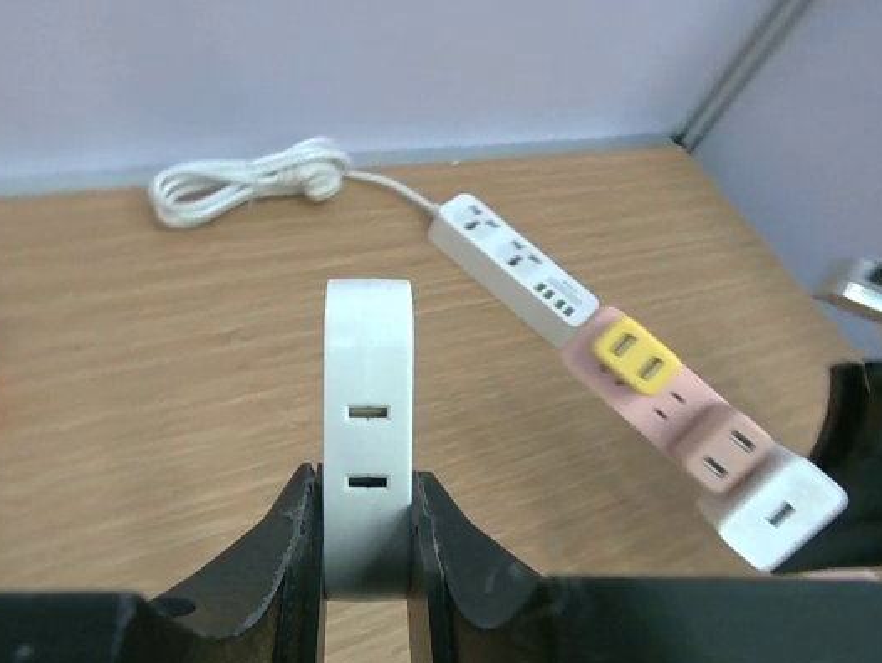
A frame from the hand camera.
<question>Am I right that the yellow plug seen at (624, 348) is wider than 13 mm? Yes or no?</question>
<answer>Yes</answer>
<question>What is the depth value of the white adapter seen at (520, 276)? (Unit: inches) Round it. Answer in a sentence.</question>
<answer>The estimated depth of the white adapter seen at (520, 276) from the camera is 22 in.</answer>
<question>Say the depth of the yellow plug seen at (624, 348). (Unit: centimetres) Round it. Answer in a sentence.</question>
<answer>From the lens, the yellow plug seen at (624, 348) is about 33 cm away.</answer>
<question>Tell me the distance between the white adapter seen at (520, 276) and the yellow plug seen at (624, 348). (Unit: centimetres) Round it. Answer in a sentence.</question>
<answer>From the white adapter seen at (520, 276) to the yellow plug seen at (624, 348) it is 24 cm.</answer>
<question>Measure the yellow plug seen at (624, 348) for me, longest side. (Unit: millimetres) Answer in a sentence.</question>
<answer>The estimate for the length of the yellow plug seen at (624, 348) is 39 mm.</answer>
